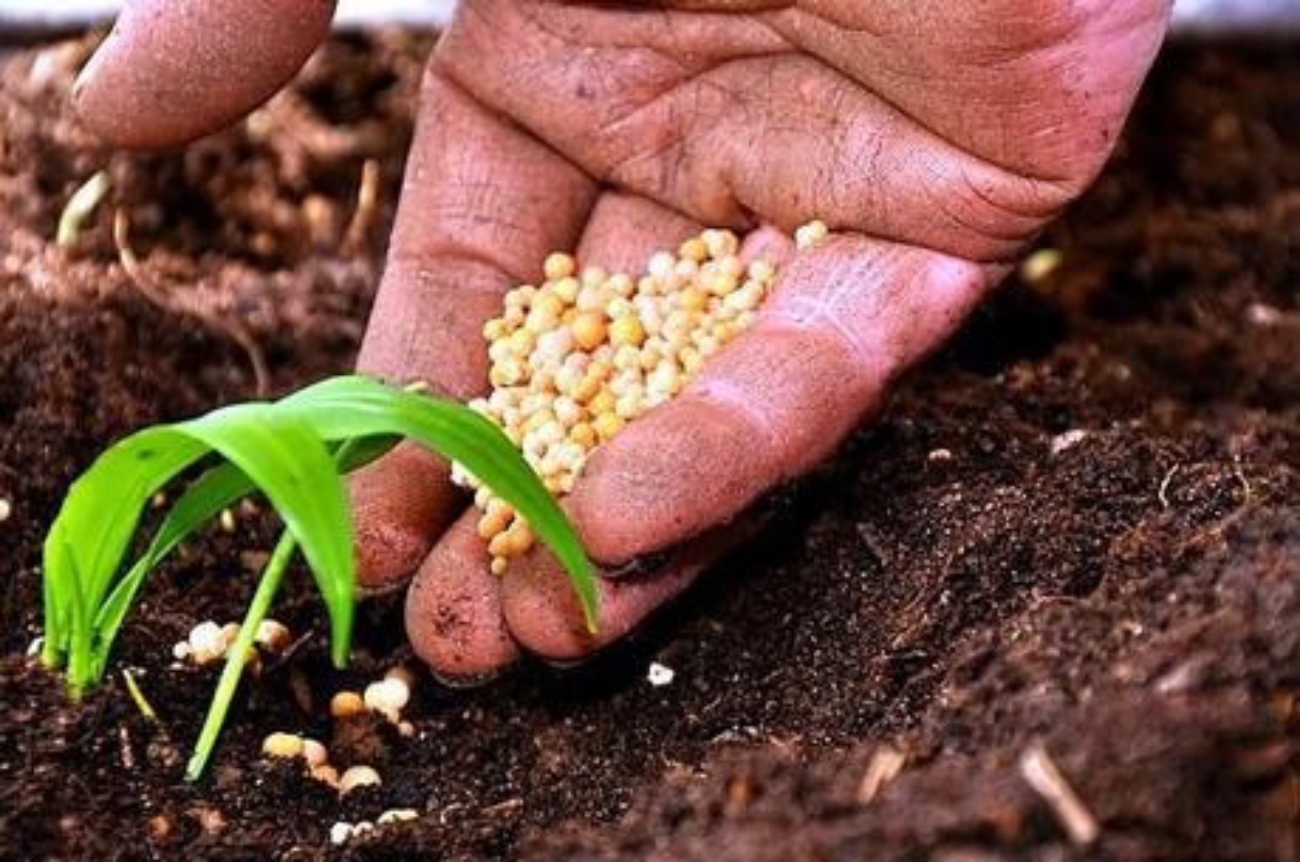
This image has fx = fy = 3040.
How far off is the small root at (187, 306) from whoever took this picture (mm)? Use a full sentence.
From where the picture was taken, the small root at (187, 306) is about 568 millimetres away.
What's the distance from my viewpoint to the green sprout (mm)? Use a full sentence.
Relative to the camera, the green sprout sits at a depth of 396 millimetres.
What's the z-distance of the plant stem at (241, 654) from the camera (mm)? Use a full sentence.
Seen from the camera, the plant stem at (241, 654) lies at a depth of 437 millimetres.
Please tell me the depth of the spot at pixel (928, 544) as seen from the camera. I need it in mm. Use a full sentence.
From the lens, the spot at pixel (928, 544) is about 469 millimetres away.
how far away is the green leaf at (456, 445) from the camera in this shot
I need it in mm. Use a full sentence.
By my estimate, the green leaf at (456, 445) is 418 millimetres from the camera.
how far apart the small root at (187, 306) and the green leaf at (456, 445)
I need it in mm. Use a full sentence.
The distance of the small root at (187, 306) from the green leaf at (456, 445) is about 164 millimetres.
How distant is the spot at pixel (436, 487) from the plant stem at (241, 654) (mm)? Use a full sentence.
The plant stem at (241, 654) and the spot at pixel (436, 487) sit about 58 millimetres from each other.
From the viewpoint of this shot, is the spot at pixel (676, 182) under 400 millimetres away?
no
